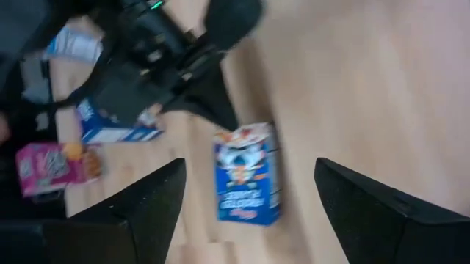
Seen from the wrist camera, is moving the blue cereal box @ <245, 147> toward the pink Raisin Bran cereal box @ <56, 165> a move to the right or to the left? left
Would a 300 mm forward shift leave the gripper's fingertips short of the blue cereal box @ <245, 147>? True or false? False
